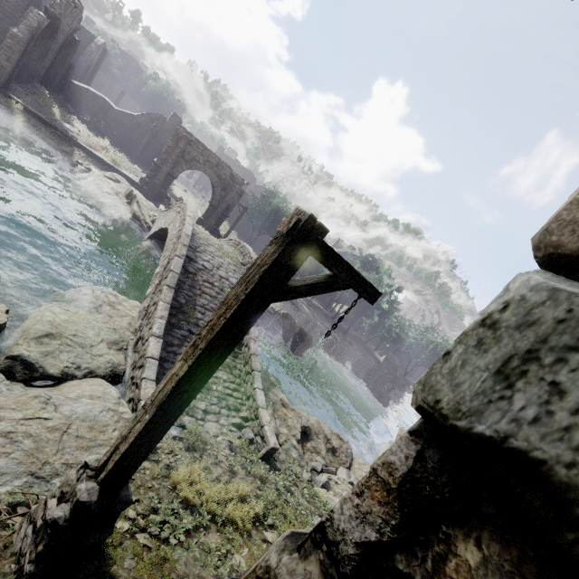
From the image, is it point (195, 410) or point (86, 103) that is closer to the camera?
point (195, 410)

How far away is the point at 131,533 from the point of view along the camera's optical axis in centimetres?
418

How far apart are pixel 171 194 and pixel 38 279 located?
21.8 metres

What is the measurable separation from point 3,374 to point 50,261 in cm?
818

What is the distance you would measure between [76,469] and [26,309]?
24.5 feet

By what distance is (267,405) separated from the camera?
1086 cm

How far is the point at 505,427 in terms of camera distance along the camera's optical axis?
74 centimetres

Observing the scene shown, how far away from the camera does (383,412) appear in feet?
107

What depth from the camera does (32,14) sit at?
19125 mm

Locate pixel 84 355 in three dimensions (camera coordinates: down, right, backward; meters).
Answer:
(1.59, -4.97, -7.03)

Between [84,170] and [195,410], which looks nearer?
[195,410]

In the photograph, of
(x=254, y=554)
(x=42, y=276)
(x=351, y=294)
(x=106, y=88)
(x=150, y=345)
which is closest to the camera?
(x=254, y=554)

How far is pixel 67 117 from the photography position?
2447 centimetres

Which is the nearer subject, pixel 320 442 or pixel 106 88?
pixel 320 442

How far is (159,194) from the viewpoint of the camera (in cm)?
2562

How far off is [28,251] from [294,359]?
1817 cm

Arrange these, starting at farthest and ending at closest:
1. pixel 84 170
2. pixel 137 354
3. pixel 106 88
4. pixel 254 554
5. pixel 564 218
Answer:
pixel 106 88
pixel 84 170
pixel 137 354
pixel 254 554
pixel 564 218

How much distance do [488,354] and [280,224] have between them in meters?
2.11

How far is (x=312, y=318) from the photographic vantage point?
3731 cm

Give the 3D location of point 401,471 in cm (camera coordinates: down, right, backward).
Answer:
(59, 36, -94)

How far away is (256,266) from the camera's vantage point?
276cm

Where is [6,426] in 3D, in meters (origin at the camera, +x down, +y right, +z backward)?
(2.08, -4.29, -4.39)

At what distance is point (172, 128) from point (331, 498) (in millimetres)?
37445
